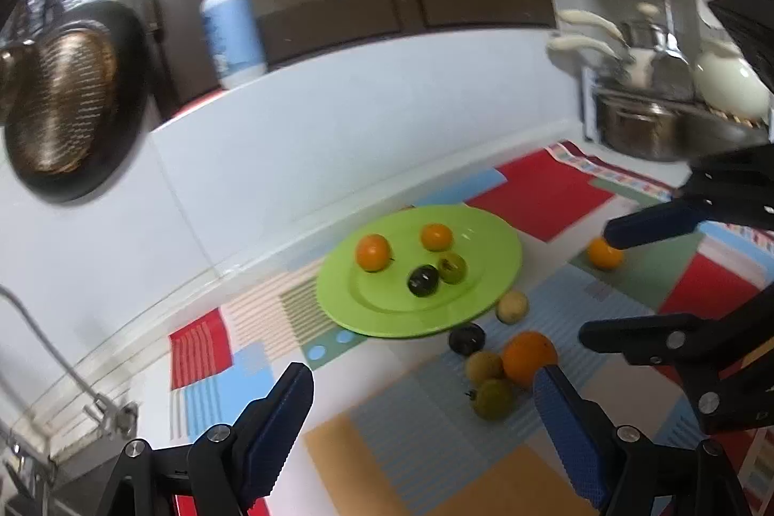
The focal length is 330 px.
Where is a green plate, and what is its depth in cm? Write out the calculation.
Location: (378, 304)
Edge pixels: (319, 304), (518, 238)
Apparent size = √((518 - 319)² + (304 - 238)²) = 210 px
Real size ≈ 21.4 cm
Distance from the camera = focal length × real size / apparent size = 330 × 21.4 / 210 = 33.6 cm
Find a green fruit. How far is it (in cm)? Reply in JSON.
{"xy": [494, 400], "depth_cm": 19.7}
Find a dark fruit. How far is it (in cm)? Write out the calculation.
Location: (467, 340)
Edge pixels: (450, 348), (483, 330)
Apparent size = √((483 - 450)² + (348 - 330)²) = 38 px
Real size ≈ 2.9 cm
Distance from the camera = focal length × real size / apparent size = 330 × 2.9 / 38 = 25.2 cm
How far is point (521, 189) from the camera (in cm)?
45.5
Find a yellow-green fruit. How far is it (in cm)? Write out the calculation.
Location: (484, 364)
Edge pixels: (465, 374), (501, 359)
Apparent size = √((501 - 465)² + (374 - 359)²) = 39 px
Real size ≈ 2.7 cm
Distance from the camera = focal length × real size / apparent size = 330 × 2.7 / 39 = 22.8 cm
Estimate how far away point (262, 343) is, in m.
0.311
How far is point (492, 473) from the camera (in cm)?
17.6
